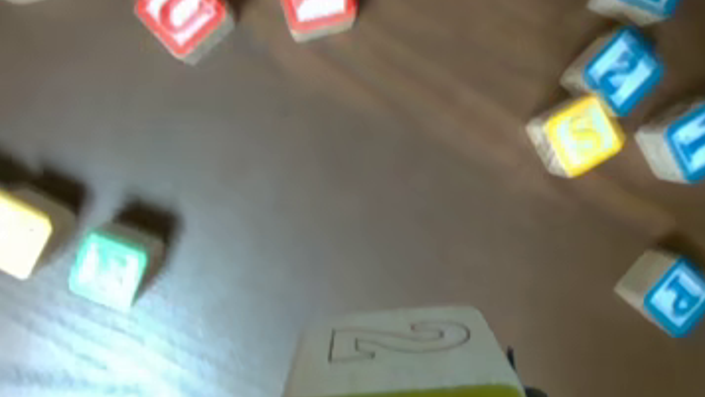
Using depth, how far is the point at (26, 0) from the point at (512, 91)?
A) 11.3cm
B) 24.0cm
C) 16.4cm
B)
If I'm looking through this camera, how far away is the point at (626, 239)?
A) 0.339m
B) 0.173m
A)
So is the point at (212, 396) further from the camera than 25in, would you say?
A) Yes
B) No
B)
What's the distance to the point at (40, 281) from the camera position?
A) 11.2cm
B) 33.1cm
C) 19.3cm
B)
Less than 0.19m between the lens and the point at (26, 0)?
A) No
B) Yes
A)
